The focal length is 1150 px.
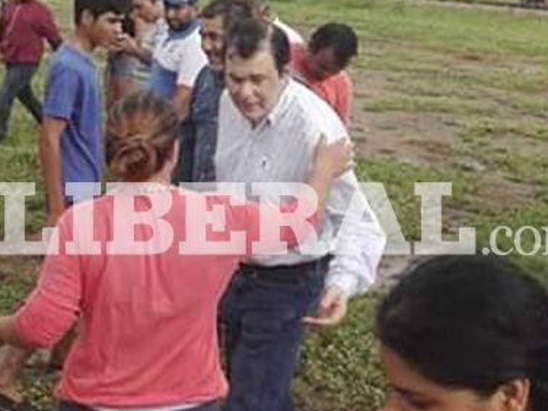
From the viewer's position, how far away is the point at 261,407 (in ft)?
12.2

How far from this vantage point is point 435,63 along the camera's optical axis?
19964 mm

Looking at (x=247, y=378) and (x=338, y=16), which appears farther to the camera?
(x=338, y=16)

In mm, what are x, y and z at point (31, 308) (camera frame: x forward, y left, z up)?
(2760, 587, -249)

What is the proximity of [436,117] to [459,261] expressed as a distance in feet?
41.0

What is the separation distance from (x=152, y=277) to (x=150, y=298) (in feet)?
0.17

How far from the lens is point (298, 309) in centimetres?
376

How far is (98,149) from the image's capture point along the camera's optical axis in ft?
16.1

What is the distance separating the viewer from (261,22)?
148 inches

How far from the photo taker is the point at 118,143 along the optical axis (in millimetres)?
2871

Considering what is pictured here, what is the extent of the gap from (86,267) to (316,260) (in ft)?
3.81

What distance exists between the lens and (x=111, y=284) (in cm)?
280

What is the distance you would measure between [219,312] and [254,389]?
0.30 metres

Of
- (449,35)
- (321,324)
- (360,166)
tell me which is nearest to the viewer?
(321,324)

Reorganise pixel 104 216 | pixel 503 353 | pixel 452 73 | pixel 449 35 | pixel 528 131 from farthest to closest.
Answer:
pixel 449 35 → pixel 452 73 → pixel 528 131 → pixel 104 216 → pixel 503 353

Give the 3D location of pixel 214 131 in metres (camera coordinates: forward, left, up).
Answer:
(4.66, 0.24, 0.30)

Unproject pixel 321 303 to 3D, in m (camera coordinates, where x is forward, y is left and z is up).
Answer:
(3.41, -0.14, -0.29)

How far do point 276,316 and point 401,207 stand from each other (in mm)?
5778

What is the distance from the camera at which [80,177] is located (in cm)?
487

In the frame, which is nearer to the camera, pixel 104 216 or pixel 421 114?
pixel 104 216

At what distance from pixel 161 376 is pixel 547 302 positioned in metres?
1.36

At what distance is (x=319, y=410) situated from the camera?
551cm

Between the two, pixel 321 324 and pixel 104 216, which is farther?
pixel 321 324
